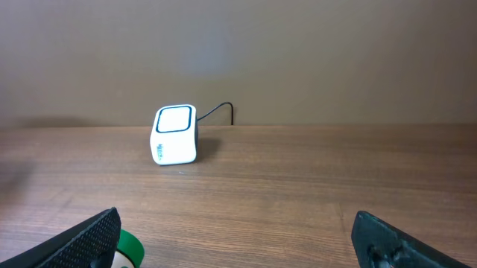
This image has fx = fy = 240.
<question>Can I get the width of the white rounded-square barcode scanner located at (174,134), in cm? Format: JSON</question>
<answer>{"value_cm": 9.3}</answer>
